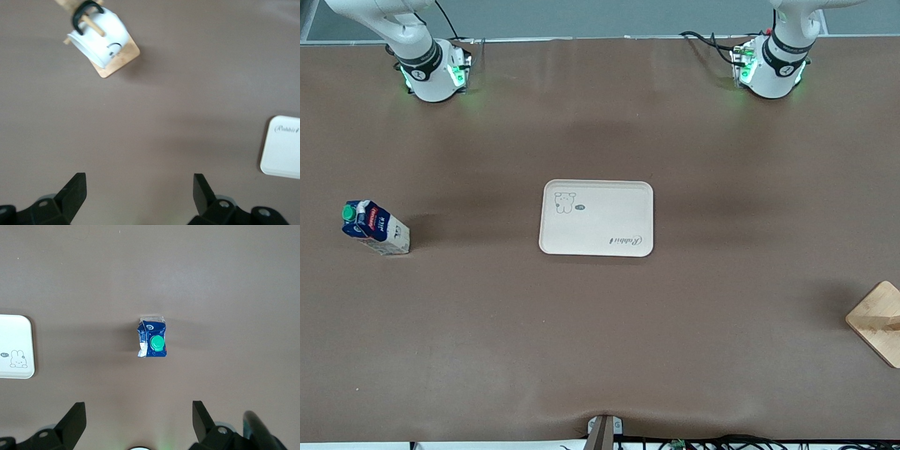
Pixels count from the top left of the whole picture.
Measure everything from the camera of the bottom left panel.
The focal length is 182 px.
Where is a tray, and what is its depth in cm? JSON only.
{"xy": [14, 347], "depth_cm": 60.8}
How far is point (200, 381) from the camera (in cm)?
63.4
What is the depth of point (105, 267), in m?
0.561
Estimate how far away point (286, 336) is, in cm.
60.0
